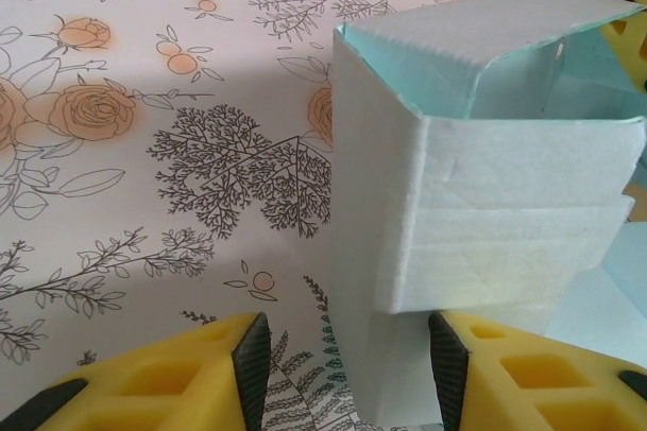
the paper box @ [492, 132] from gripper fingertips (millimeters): 55
